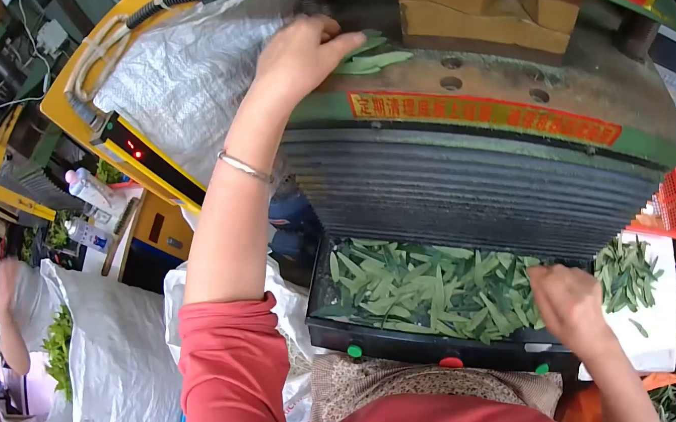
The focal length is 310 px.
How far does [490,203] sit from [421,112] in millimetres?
158

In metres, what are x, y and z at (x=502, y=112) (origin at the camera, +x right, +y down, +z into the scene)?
(0.151, -0.098, 0.255)

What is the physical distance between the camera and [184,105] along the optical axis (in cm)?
30.8

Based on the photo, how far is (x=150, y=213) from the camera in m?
1.01

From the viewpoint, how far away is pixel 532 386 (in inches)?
14.95

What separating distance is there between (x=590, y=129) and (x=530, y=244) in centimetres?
24.5

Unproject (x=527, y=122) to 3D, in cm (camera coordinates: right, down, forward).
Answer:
(17.7, -9.1, 25.0)

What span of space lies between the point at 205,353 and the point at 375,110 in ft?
0.87

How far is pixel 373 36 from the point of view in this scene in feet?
0.99

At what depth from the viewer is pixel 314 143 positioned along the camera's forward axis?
1.190 feet

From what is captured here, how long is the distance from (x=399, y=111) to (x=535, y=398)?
48.5 cm

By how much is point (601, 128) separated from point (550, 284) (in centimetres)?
17.0

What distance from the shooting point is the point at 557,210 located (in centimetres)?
32.5

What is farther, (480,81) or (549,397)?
(549,397)

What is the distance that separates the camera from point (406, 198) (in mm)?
400

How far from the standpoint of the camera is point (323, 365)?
502 mm

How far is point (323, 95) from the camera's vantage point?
0.996 ft

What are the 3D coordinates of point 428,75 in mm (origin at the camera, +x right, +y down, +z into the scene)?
(80, -129, 265)

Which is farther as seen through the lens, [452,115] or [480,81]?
[452,115]

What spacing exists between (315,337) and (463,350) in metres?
0.33
